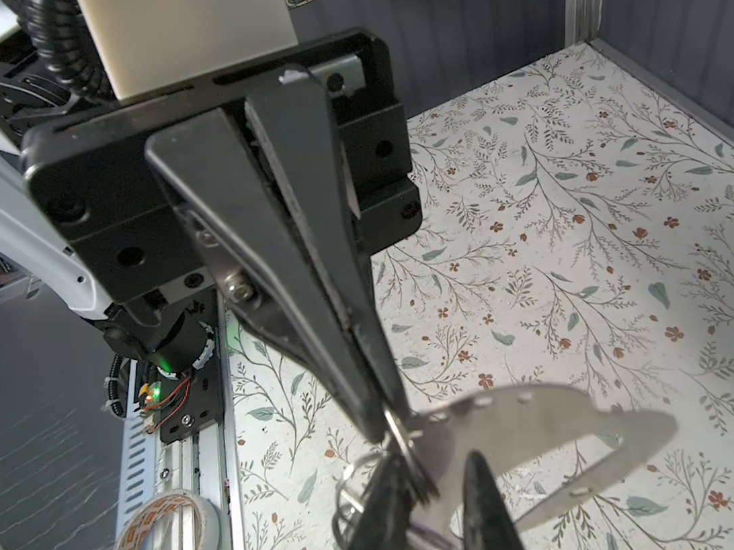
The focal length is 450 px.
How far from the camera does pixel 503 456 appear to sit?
0.105m

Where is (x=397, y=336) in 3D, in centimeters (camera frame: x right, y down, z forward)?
(3.9, 6.4, 54.2)

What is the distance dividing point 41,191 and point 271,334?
60 millimetres

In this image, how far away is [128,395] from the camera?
2.048 ft

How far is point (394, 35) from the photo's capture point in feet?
2.353

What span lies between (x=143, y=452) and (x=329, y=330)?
0.563m

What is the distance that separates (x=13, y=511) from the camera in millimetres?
586

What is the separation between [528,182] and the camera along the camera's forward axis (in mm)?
601

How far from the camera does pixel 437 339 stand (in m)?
0.521

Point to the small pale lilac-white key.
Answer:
(432, 528)

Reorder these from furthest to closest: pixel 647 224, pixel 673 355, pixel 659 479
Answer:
pixel 647 224
pixel 673 355
pixel 659 479

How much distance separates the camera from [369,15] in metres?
0.686

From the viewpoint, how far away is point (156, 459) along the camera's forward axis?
1.842 feet

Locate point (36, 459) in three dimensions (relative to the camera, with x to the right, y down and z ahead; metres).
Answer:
(-0.373, 0.193, 0.616)

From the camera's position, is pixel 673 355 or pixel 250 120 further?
pixel 673 355

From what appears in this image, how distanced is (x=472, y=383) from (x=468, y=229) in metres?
0.201

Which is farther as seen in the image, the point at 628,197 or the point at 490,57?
the point at 490,57

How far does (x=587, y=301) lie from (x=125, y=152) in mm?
480
